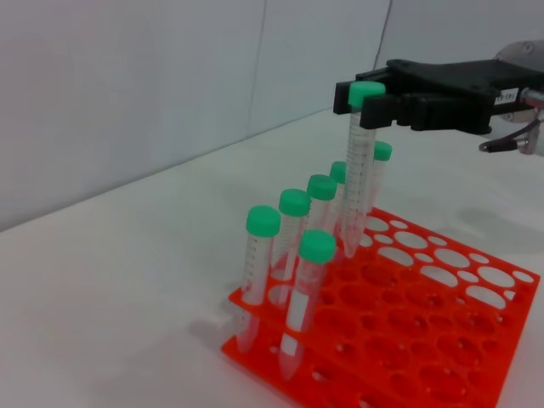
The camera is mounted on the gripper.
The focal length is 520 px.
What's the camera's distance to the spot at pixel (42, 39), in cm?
41.3 cm

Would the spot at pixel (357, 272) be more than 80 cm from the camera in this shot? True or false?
false

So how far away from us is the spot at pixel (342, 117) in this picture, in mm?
876 mm

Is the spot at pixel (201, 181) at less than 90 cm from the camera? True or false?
true

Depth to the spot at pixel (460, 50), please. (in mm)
890 mm

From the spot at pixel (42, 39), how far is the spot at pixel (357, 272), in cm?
30.6 cm

